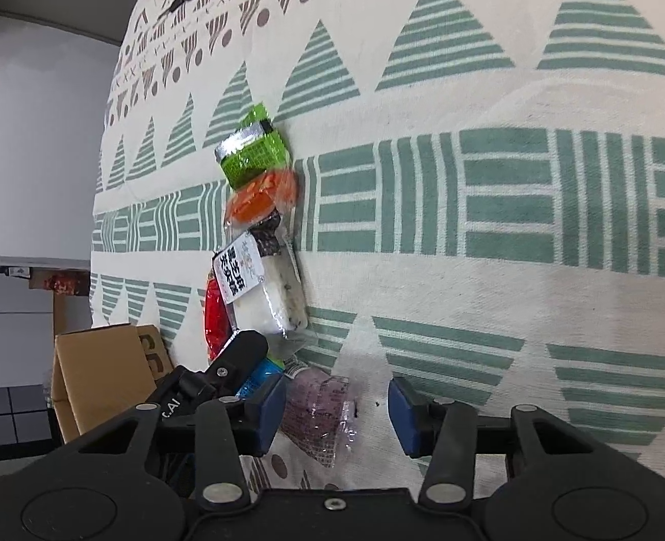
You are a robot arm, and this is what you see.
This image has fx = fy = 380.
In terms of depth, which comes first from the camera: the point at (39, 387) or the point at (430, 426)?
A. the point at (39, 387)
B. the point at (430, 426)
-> B
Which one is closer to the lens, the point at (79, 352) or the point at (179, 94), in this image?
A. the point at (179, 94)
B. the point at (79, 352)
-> B
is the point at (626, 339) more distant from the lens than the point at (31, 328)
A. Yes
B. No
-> B
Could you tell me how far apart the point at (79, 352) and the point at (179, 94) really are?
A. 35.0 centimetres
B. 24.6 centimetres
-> B
